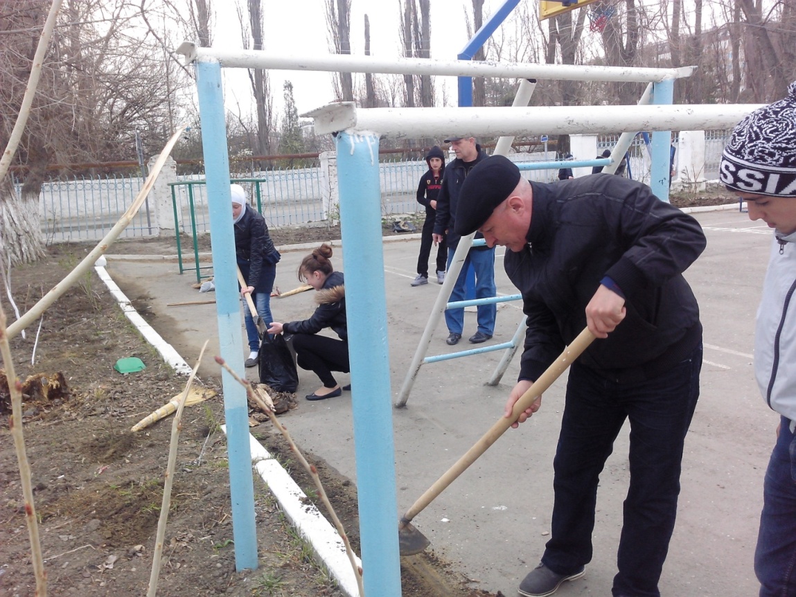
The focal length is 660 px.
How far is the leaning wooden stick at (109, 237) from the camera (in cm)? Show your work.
Edge pixels: (186, 128), (8, 336)
True span ~ 32.9 cm
Span in the image = sqrt((186 - 8)**2 + (336 - 128)**2) = 274 px
Distance from the camera = focal length * true span / span in the image = 660 * 32.9 / 274 = 79.2 cm
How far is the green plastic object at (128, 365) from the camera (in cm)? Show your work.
Edge pixels: (114, 368), (143, 362)
True span ~ 23.4 cm
Span in the image = sqrt((143 - 114)**2 + (368 - 362)**2) = 30 px
Distance from the camera = focal length * true span / span in the image = 660 * 23.4 / 30 = 514.8 cm
